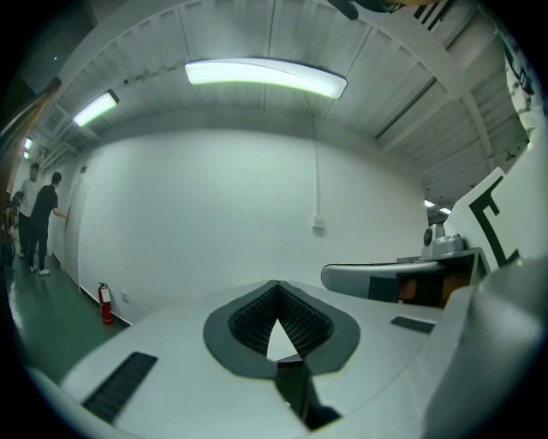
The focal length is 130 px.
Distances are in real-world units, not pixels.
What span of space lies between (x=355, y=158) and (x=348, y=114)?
547mm

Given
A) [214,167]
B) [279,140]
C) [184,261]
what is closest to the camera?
[184,261]

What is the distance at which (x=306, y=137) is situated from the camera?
118.1 cm

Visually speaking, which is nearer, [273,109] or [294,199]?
[294,199]

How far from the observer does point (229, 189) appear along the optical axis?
97.5 centimetres

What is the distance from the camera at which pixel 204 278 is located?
83.1cm

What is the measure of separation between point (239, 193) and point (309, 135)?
0.94 meters

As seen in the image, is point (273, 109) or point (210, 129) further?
point (273, 109)

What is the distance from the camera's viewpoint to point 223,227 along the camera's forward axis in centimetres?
91.8

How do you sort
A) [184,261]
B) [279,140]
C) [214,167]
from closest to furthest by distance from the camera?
[184,261], [214,167], [279,140]

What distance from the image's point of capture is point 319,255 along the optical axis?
0.98 m

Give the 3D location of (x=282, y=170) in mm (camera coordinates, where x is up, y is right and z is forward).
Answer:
(412, 54, 1068)

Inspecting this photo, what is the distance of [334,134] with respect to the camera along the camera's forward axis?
1.26m

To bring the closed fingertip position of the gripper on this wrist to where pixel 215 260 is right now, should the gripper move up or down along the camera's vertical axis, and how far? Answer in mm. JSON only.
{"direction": "down", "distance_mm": 254}

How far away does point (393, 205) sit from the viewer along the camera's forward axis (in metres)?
1.22

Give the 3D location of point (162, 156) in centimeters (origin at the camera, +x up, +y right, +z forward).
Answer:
(60.2, -110.8, 94.7)

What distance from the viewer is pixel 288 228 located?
98.3 centimetres

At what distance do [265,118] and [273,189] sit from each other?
840 millimetres

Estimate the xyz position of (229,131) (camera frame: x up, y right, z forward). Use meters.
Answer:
(0.842, -0.455, 1.079)

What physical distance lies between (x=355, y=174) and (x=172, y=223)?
5.768 ft

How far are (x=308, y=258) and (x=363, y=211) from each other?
2.386ft

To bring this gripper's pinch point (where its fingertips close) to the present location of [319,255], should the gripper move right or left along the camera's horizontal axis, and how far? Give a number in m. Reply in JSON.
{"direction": "right", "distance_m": 0.343}

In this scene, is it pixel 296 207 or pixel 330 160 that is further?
pixel 330 160

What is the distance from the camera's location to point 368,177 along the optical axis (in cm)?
121.1

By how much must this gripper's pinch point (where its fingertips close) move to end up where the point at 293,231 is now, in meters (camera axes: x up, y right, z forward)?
(-0.053, 0.126, 0.874)

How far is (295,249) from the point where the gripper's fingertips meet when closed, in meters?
0.88

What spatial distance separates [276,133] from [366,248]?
1402 mm
